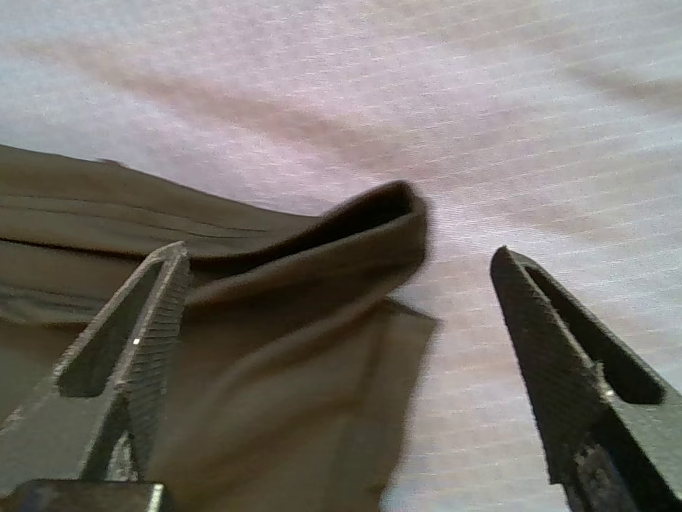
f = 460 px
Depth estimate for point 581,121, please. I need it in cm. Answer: About 20.5 cm.
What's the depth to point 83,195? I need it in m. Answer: Roughly 0.141 m.
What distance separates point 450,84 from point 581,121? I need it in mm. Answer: Looks like 58 mm.
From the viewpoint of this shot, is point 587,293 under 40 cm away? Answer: Yes.
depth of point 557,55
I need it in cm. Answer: Maybe 20.9 cm.
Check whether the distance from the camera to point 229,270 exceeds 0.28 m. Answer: No.
